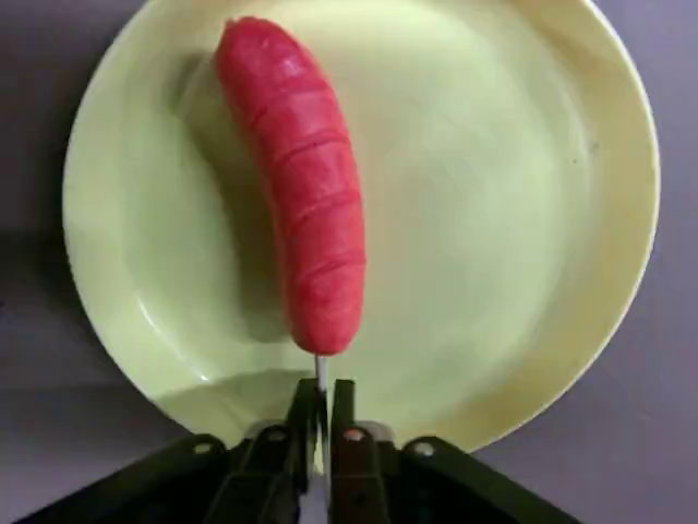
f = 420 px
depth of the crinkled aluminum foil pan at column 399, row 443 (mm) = Can't see any crinkled aluminum foil pan
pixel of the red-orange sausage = column 300, row 186
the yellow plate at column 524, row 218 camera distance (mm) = 150
